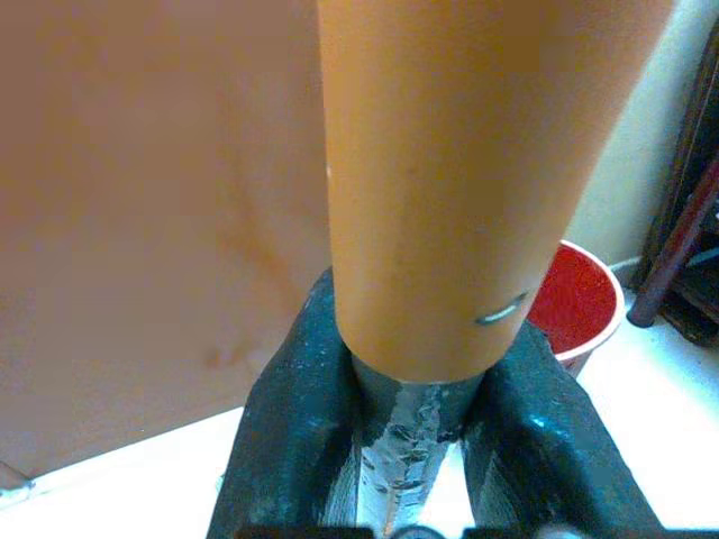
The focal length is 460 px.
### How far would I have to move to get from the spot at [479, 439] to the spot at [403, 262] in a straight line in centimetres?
The distance of the spot at [479, 439] from the spot at [403, 262] is about 3.2 cm.

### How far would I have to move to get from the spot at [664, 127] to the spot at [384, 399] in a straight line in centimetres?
The distance of the spot at [664, 127] from the spot at [384, 399] is about 96.7 cm.

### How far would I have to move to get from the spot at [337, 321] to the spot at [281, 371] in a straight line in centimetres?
The distance of the spot at [337, 321] from the spot at [281, 371] is about 1.1 cm.

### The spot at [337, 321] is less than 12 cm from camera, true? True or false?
True

